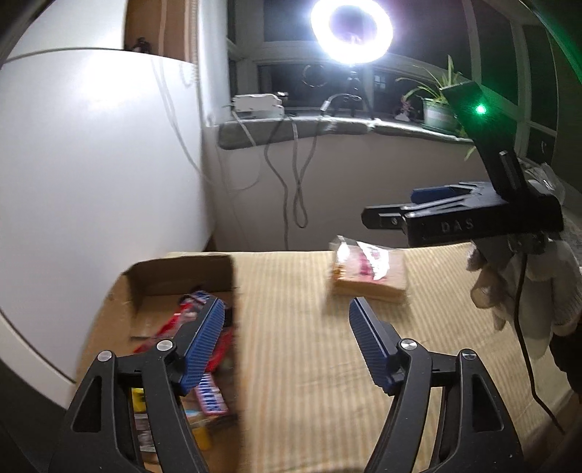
Which is nearer in depth, the spot at pixel (208, 348) or the spot at pixel (307, 336)? Reply in plain English. The spot at pixel (208, 348) is nearer the lens.
Work out whether the spot at pixel (256, 313) or the spot at pixel (365, 90) is the more distant one. Reply in plain English. Looks like the spot at pixel (365, 90).
For this image, determine the depth of the spot at pixel (237, 147). Answer in cm. Roughly is fine. Reply in plain English. Close to 58 cm.
How much distance separates the camera from the spot at pixel (431, 117), in cm? Roughly is fine. Reply in plain English. It's roughly 56 cm from the lens.
distance camera the spot at pixel (302, 285)
Answer in cm. Roughly is fine. Reply in plain English. Estimated at 31 cm.
Distance between the spot at pixel (256, 313) and the spot at pixel (307, 336) please
Answer in cm. Roughly is fine. Reply in plain English. That's roughly 7 cm.
